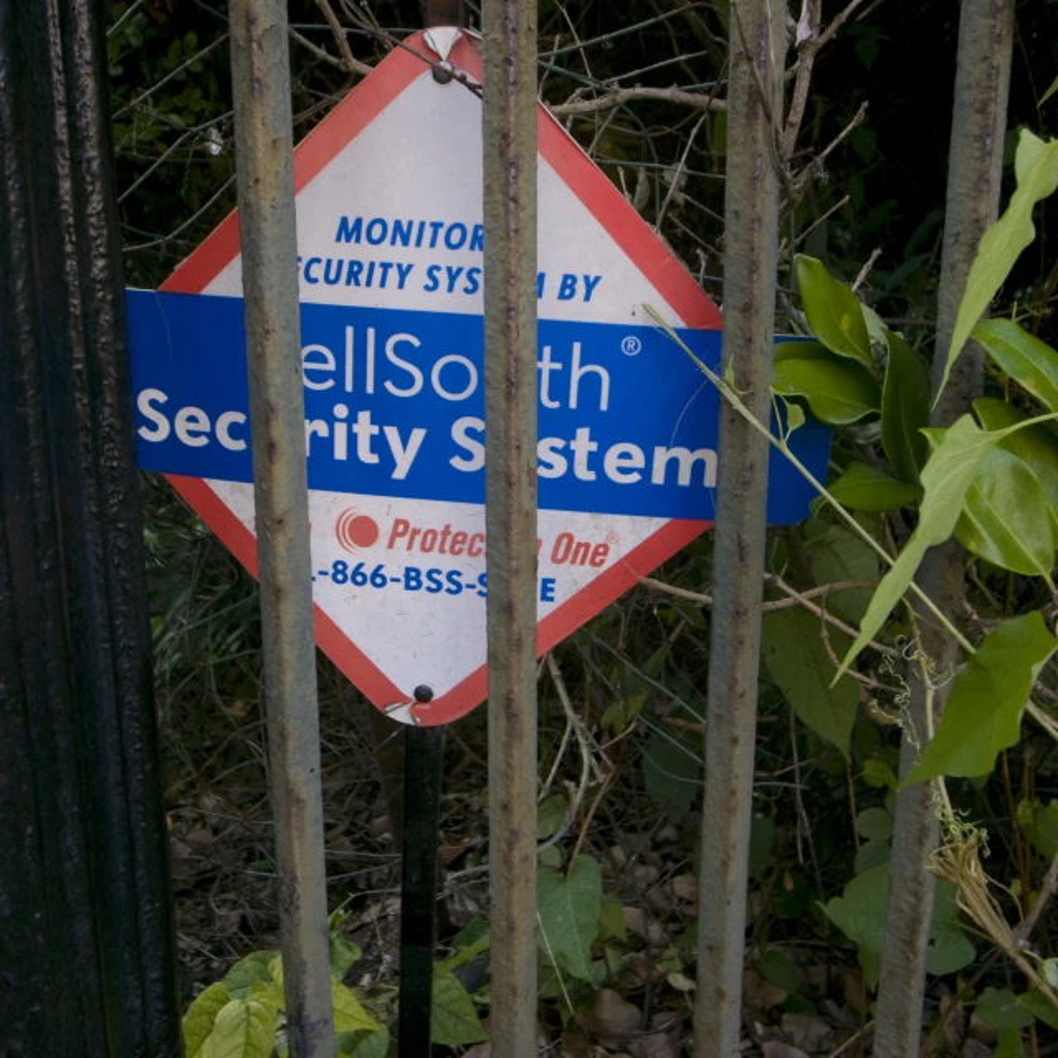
Operator: Depth-wise, the broad green leaf seen at (931, 518) or the dry brown leaf seen at (610, 1019): which comes first?
Robot: The broad green leaf
Operator: Depth-wise, the spot at pixel (685, 131) or the black metal post seen at (420, 885): which comes first?
Robot: The black metal post seen at (420, 885)
Operator: Work out how far the red sign border is from the camera's viewpoint.
Robot: ~27.0 inches
Operator: Estimate the camera's range to the blue sticker on sign.
Robot: ~28.0 inches
Operator: If I'm looking through this camera, how far away is the spot at pixel (91, 756)?
Robot: ~28.0 inches
Operator: How far off is the spot at pixel (767, 382) from whoever took this picture?
Robot: ~25.8 inches
Operator: Based on this photo, what's the distance between the dry brown leaf seen at (610, 1019) and the blue sticker on sign seen at (435, 405)?
Robot: ~18.6 inches
